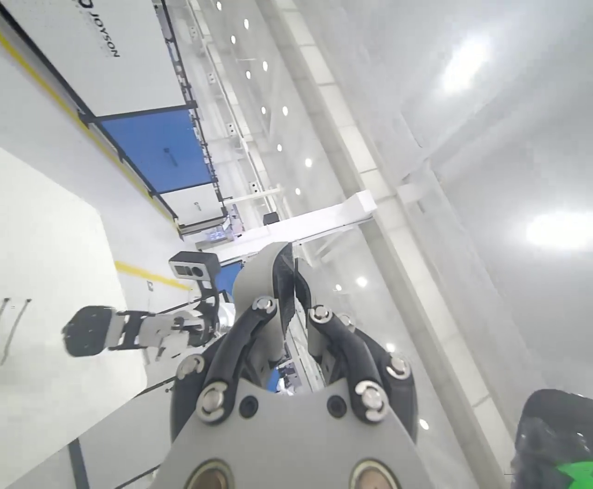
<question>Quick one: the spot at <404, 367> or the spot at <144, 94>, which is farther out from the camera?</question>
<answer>spot at <144, 94></answer>
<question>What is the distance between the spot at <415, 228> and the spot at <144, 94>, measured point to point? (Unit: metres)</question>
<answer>3.49</answer>
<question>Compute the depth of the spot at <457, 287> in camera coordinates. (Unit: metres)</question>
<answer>2.74</answer>
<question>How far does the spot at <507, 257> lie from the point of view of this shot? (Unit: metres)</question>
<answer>2.18</answer>
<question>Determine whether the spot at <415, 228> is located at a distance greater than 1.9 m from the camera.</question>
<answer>Yes.</answer>
